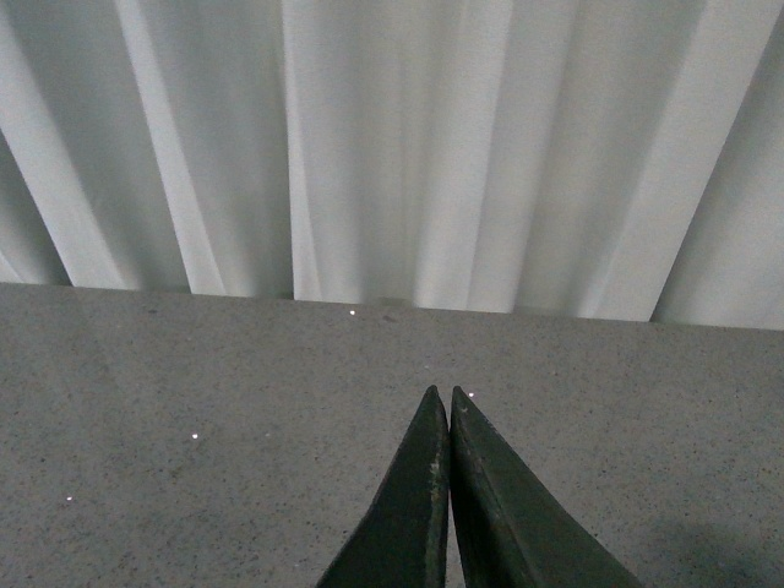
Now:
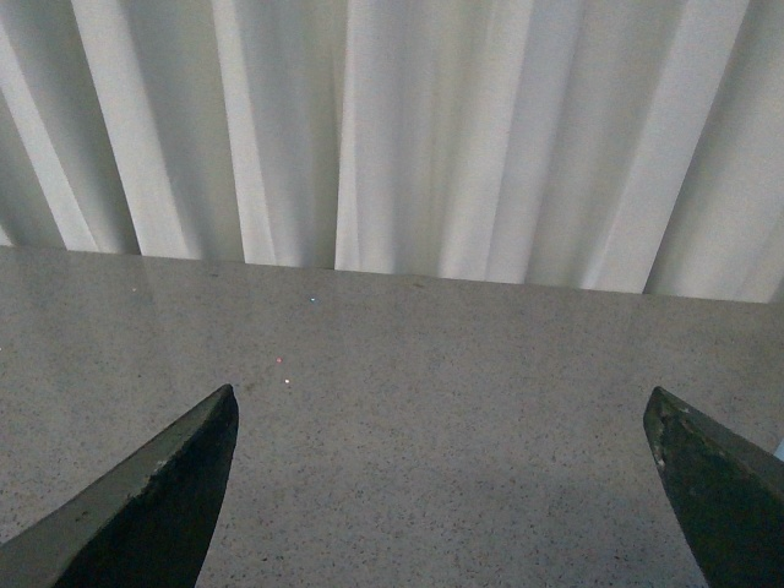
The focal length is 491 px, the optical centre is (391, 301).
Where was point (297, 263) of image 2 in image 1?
[250, 294]
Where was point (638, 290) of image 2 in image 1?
[645, 319]
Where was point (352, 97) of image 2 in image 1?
[296, 103]
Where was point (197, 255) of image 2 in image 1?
[136, 286]
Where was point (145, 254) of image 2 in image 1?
[76, 285]
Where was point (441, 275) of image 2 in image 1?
[417, 304]
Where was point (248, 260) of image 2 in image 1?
[194, 291]
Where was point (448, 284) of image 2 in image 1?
[424, 316]
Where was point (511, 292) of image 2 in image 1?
[497, 324]
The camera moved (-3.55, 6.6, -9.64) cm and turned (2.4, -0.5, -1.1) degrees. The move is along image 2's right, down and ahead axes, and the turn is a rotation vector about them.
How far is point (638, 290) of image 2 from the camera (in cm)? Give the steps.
In image 1: (645, 319)
Lens distortion: small
With the camera's turn undone = (645, 319) rotated by (-2.4, 0.5, 1.1) degrees = (651, 345)
Shift in y = 345 - 290 = 55 px
Pixels from centre = 345 - 301 = 44 px
Depth = (focal length · move down - pixels from centre · move ahead) / shift = (491 · 6.6 - 44 · (-9.64)) / 55 = (3240.6 - (-424.16)) / 55 = 3664.76 / 55 = 66.6 cm
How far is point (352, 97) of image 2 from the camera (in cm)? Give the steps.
In image 1: (296, 103)
Lens distortion: small
With the camera's turn undone = (296, 103) rotated by (-2.4, 0.5, 1.1) degrees = (305, 125)
Shift in x = 305 - 352 = -47 px
Pixels from centre = 305 - 391 = -86 px
Depth = (focal length · move right - pixels from centre · move ahead) / shift = (491 · (-3.55) - (-86) · (-9.64)) / (-47) = (-1743.05 - 829.04) / (-47) = -2572.09 / (-47) = 54.7 cm
